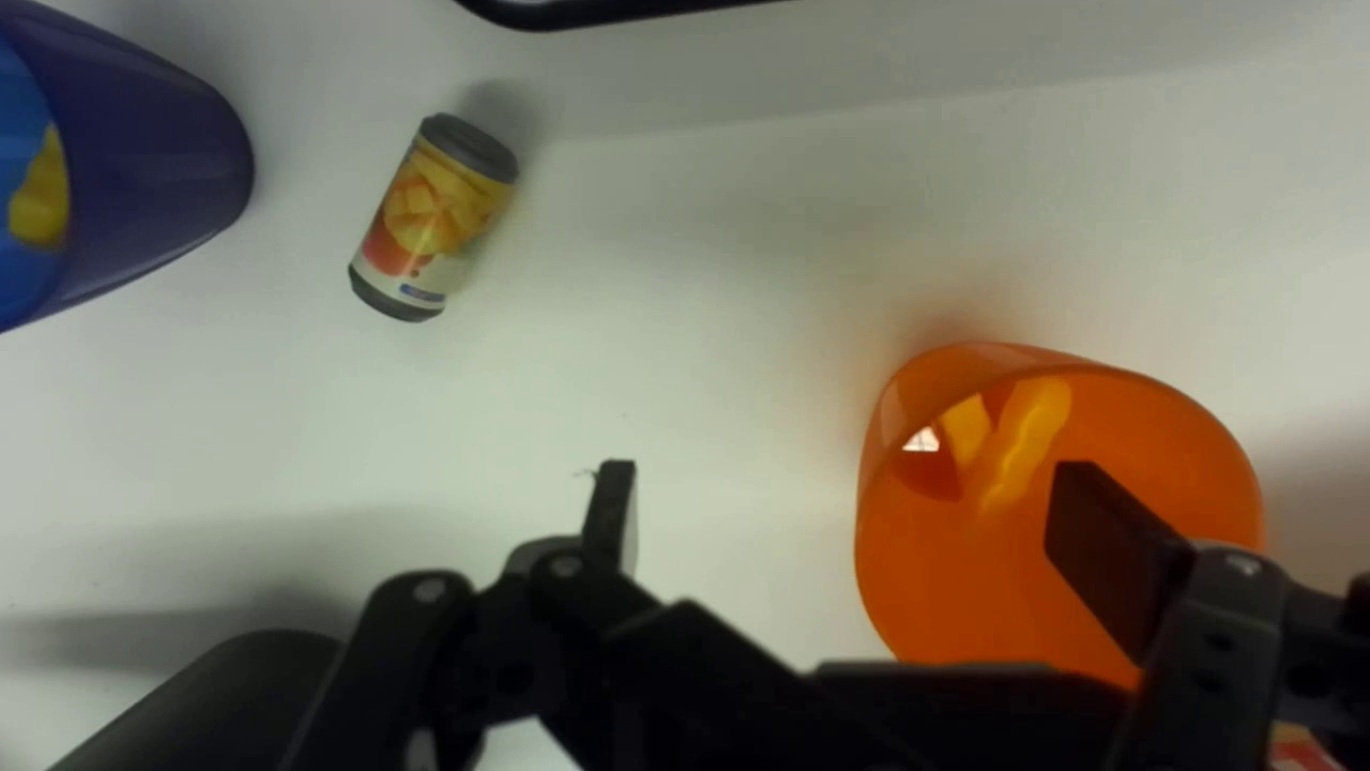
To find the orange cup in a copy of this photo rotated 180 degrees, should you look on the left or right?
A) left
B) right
A
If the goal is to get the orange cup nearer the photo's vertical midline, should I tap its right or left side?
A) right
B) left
A
